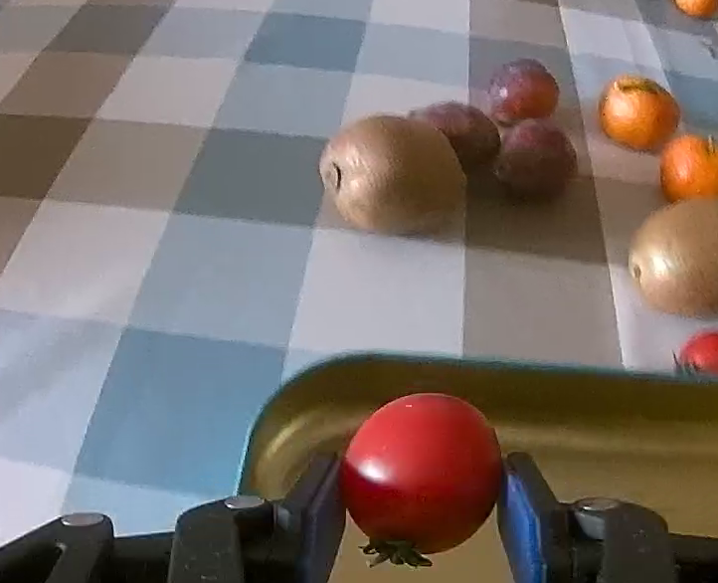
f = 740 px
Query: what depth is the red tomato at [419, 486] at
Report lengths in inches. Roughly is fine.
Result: About 5 inches
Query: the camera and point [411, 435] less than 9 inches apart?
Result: Yep
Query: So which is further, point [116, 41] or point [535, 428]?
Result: Point [116, 41]
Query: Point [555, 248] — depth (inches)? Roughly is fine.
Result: About 13 inches
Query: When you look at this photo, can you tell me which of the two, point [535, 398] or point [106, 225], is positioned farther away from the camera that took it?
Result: Point [106, 225]
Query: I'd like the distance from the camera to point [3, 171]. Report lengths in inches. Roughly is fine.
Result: About 13 inches
